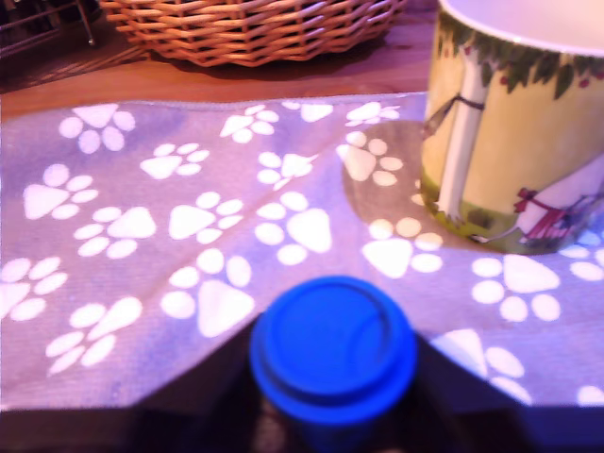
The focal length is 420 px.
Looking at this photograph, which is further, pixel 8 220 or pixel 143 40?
pixel 143 40

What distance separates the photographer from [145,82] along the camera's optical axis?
11.16 inches

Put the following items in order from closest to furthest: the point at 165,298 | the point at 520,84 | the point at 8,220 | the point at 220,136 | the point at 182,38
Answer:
the point at 520,84 < the point at 165,298 < the point at 8,220 < the point at 220,136 < the point at 182,38

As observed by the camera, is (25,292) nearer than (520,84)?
No

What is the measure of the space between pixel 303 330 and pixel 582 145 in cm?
9.8

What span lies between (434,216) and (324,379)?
0.109 metres

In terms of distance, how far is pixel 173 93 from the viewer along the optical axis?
0.271 metres

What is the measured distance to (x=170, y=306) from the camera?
141mm

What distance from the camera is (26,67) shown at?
30.2 cm

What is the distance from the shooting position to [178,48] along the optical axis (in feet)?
0.889

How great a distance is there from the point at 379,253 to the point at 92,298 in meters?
0.106

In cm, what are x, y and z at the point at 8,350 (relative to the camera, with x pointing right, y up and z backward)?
(-9.6, -3.9, -13.7)

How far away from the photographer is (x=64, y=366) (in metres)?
0.130

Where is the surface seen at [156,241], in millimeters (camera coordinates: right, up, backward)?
(-60, -4, -172)

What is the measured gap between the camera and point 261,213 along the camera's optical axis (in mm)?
171

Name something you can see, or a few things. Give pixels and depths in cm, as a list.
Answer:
- cup (520, 122): 12.5 cm
- coffee capsule (332, 353): 9.0 cm

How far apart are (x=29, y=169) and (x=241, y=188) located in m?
0.098

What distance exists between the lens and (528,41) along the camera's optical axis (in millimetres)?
113
